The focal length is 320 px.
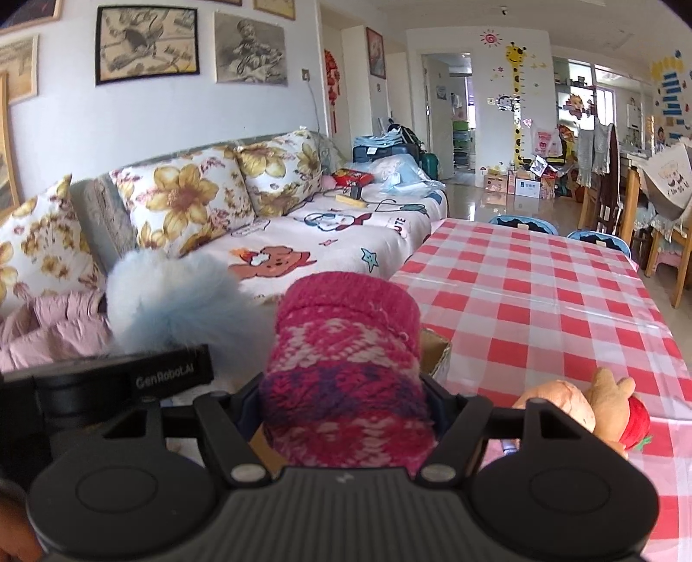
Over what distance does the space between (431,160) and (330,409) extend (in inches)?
80.55

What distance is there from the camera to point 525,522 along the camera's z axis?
40mm

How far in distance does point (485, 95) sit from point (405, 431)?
14.438 feet

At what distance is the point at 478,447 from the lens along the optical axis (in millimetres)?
66

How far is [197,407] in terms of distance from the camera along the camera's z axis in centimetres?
7.9

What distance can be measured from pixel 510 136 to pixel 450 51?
136.7cm

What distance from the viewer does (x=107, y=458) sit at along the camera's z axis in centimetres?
5.0

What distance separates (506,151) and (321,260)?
369.2 cm

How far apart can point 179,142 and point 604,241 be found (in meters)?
1.679

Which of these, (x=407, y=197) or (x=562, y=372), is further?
(x=407, y=197)

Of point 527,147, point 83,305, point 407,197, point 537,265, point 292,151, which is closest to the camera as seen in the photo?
point 83,305

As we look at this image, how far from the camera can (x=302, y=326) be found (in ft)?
0.390

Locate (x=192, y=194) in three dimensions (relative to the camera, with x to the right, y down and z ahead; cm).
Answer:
(-51.5, -36.8, 96.6)

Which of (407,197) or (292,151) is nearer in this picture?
(292,151)

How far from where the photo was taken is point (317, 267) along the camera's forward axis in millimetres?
860

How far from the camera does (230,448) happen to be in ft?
0.205

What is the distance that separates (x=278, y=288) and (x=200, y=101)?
109.8cm

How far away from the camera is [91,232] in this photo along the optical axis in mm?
807

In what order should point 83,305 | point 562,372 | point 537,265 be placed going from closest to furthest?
point 562,372
point 83,305
point 537,265

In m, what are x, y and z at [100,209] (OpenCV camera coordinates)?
(-0.825, -0.318, 0.826)

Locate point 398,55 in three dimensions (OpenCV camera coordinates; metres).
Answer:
(0.639, -2.991, 3.020)

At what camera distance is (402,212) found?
1319 millimetres

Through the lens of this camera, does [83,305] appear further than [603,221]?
No
